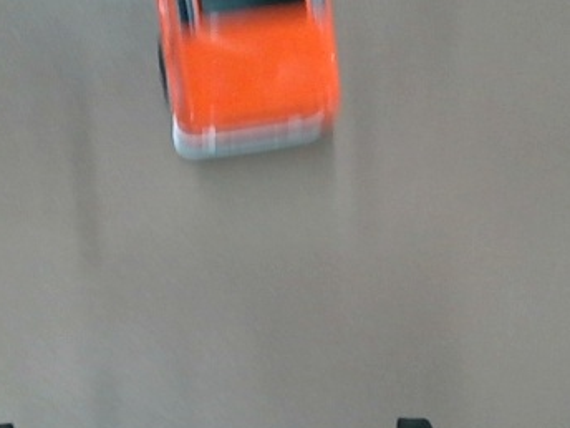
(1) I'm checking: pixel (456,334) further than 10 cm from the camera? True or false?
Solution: true
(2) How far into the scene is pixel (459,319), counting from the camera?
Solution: 23.7 cm
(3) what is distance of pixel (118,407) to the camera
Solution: 21.8 cm
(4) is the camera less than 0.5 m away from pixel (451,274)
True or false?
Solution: true
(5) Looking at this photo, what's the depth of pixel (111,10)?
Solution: 20.0 cm
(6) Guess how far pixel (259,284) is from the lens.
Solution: 22.2 cm
